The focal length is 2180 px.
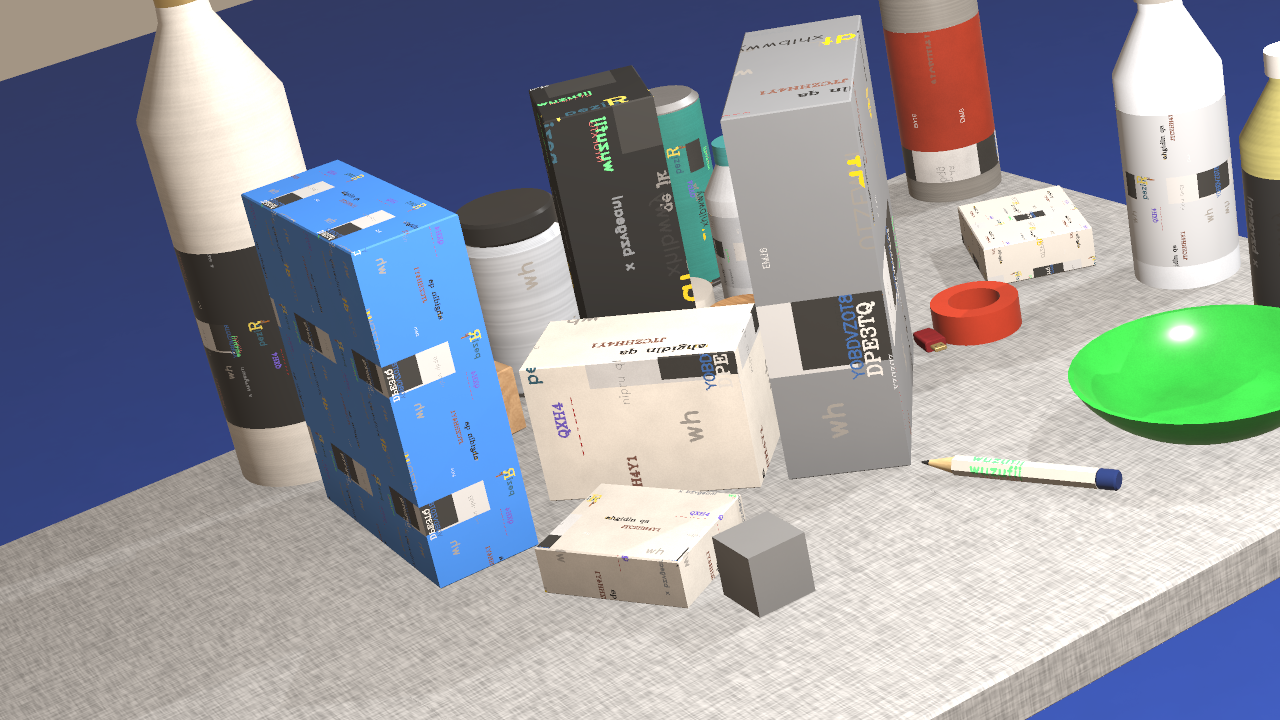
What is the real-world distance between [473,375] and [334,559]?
0.157 meters

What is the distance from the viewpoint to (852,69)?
3.808 ft

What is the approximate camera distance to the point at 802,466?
1204 mm

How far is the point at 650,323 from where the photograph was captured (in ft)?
4.046

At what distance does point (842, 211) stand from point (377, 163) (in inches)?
125.99

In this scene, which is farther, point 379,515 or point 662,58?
point 662,58

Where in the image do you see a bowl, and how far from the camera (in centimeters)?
[1186,374], 121.9 centimeters

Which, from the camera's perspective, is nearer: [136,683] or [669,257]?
[136,683]

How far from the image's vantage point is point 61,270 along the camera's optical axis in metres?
4.040

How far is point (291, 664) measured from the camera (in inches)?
44.52

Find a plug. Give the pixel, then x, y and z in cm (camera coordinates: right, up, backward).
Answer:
(930,340), at (17.6, 1.2, -132.5)

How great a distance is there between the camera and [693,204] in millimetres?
1463

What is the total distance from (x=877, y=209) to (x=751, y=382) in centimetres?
11.7

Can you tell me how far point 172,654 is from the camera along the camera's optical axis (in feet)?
3.825

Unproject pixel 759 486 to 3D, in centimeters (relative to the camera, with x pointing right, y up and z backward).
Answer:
(6.6, -7.0, -120.7)

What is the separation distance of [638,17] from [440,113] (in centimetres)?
62.3

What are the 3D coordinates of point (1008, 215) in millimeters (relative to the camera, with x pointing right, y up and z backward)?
(242, 95, -1432)

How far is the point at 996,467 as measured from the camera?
3.795 ft

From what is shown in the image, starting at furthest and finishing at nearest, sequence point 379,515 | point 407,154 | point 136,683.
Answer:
1. point 407,154
2. point 379,515
3. point 136,683
